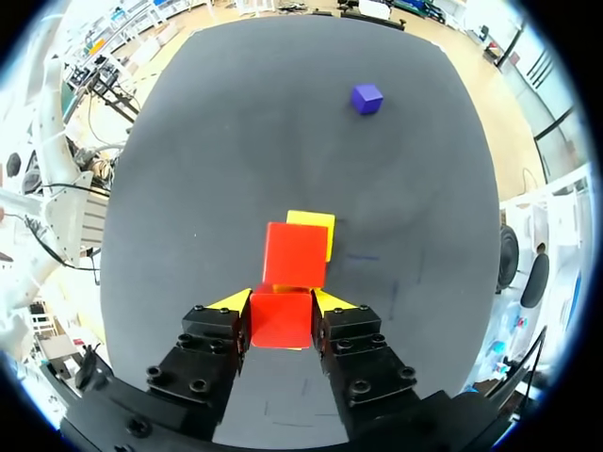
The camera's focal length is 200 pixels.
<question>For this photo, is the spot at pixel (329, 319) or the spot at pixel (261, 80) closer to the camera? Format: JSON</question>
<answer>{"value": "spot at pixel (329, 319)"}</answer>
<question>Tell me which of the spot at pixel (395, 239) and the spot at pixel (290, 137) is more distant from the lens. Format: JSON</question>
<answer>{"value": "spot at pixel (290, 137)"}</answer>
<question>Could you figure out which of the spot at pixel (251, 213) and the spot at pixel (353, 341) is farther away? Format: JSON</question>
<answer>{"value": "spot at pixel (251, 213)"}</answer>
